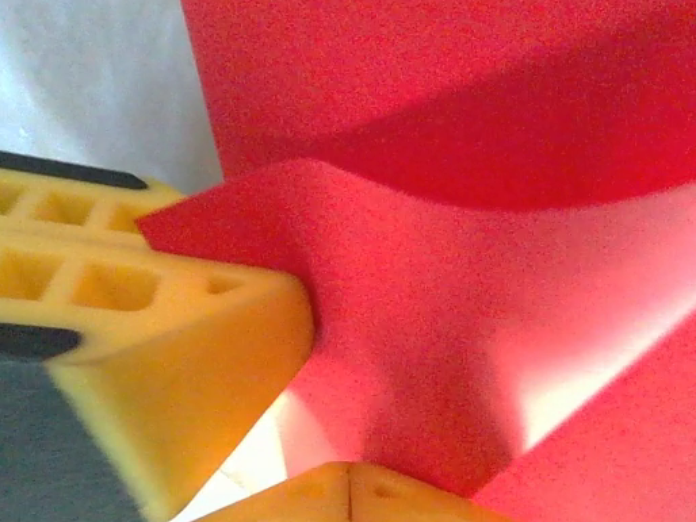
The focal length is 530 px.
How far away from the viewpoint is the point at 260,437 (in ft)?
0.39

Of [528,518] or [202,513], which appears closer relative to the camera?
[528,518]

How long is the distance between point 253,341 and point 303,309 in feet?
0.04

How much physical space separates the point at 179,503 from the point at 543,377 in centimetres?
5.4

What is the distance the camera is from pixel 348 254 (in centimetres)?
8.1

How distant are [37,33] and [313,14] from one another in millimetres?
105

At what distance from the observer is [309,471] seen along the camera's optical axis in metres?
0.08

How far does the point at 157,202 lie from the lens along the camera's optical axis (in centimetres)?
9.4

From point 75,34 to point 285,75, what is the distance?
7.4 cm

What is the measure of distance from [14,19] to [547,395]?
16.6cm

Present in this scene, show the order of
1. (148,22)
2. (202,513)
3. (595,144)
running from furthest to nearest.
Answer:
(202,513), (148,22), (595,144)

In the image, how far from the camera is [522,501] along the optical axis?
7.2 cm

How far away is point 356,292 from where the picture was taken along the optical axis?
8.2 centimetres

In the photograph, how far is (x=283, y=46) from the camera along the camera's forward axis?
0.08 meters

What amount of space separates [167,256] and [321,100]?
3.3 cm

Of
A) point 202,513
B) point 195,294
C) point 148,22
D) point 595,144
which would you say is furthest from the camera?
point 202,513

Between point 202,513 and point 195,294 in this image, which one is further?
point 202,513

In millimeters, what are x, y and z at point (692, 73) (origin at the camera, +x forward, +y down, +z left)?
(46, -16, -29)

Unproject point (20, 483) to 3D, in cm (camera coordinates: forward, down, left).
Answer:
(6.6, 2.9, 4.2)

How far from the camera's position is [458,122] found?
0.06 m

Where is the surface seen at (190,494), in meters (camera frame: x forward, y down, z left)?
(0.076, 0.034, 0.023)

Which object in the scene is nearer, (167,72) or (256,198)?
(256,198)

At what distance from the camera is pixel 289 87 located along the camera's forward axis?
0.08m
